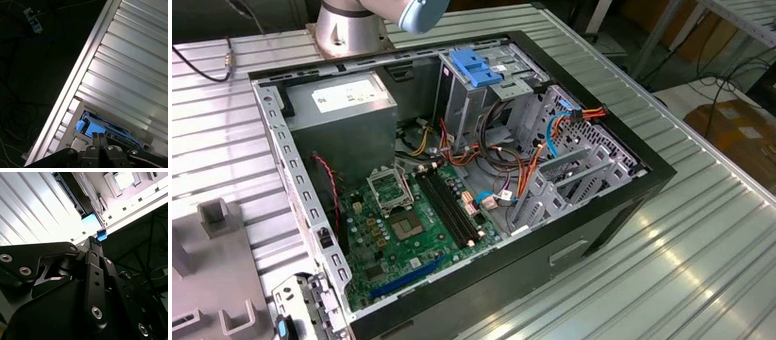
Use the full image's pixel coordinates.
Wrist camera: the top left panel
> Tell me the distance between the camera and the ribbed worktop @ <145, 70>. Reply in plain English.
About 37.3 cm.
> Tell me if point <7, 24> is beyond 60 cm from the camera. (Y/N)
Y
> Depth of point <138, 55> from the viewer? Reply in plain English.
Depth: 37.6 cm.
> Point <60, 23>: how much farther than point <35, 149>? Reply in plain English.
Close to 88.4 cm.
